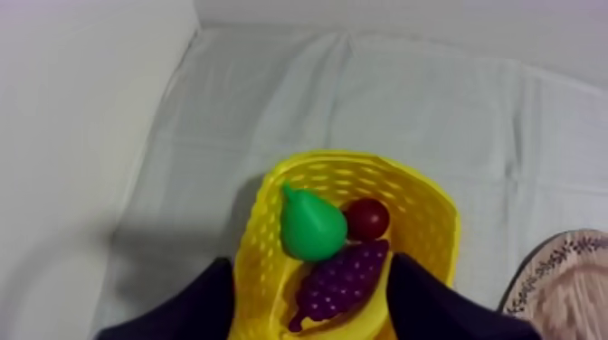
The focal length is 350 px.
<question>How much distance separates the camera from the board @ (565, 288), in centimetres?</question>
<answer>33.6 cm.</answer>
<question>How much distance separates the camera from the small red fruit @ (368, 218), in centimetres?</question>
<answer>36.2 cm.</answer>
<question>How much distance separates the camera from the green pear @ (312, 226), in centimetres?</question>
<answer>33.6 cm.</answer>
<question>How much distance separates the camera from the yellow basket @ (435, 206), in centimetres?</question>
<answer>31.1 cm.</answer>
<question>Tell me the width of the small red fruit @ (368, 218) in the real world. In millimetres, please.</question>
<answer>46 mm.</answer>
